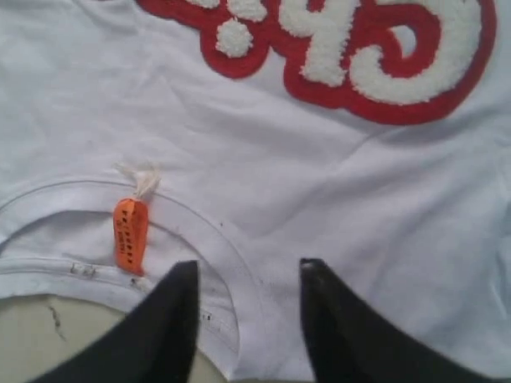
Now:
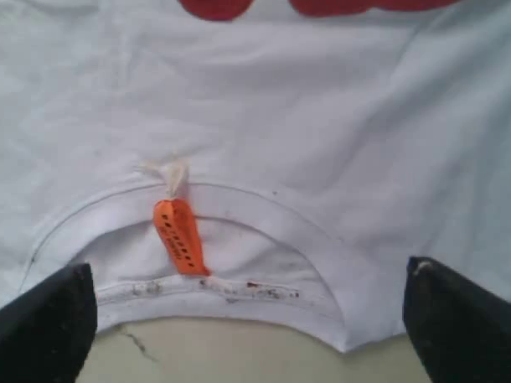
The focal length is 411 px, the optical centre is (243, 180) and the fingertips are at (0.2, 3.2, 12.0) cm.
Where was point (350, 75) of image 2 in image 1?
[310, 152]
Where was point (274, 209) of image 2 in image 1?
[216, 238]
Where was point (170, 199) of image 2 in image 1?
[134, 200]
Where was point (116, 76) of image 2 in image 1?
[130, 89]
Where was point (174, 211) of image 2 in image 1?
[134, 211]
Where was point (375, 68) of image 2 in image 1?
[330, 154]
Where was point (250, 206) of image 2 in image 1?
[198, 228]
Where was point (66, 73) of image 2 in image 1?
[91, 72]
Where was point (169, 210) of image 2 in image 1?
[130, 208]
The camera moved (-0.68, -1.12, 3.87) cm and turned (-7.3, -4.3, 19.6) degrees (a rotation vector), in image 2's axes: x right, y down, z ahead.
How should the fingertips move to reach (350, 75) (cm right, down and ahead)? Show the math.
In image 1: (310, 152)
Lens distortion: small
With the camera's turn undone = (310, 152) rotated by (7.3, 4.3, -19.6) degrees = (320, 72)
Shift in x = 320 - 350 = -30 px
Pixels from centre = 320 - 243 = 77 px
Depth = (focal length * move right - pixels from centre * move ahead) / shift = (411 * (-0.68) - 77 * 3.87) / (-30) = (-279.48 - 297.99) / (-30) = -577.47 / (-30) = 19.2 cm
Right of the camera = (x - centre x) * depth / focal length = (350 - 243) * 19.2 / 411 = 5.0 cm
Down from the camera = (y - centre y) * depth / focal length = (75 - 180) * 19.2 / 411 = -4.9 cm
Offset = (right, down, depth) - fingertips = (5.0, -4.9, 19.2) - (0.2, 3.2, 12.0) = (4.8, -8.1, 7.2) cm
Between the fingers? no
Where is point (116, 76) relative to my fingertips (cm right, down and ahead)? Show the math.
In image 1: (130, 89)
Lens distortion: small, but the shift is too small to rely on once the turn is undone
Depth by eye ≈ 20.0 cm
Right of the camera = (x - centre x) * depth / focal length = (116 - 243) * 20.0 / 411 = -6.2 cm
Down from the camera = (y - centre y) * depth / focal length = (76 - 180) * 20.0 / 411 = -5.1 cm
Offset = (right, down, depth) - fingertips = (-6.2, -5.1, 20.0) - (0.2, 3.2, 12.0) = (-6.4, -8.3, 8.0) cm
Between the fingers? no
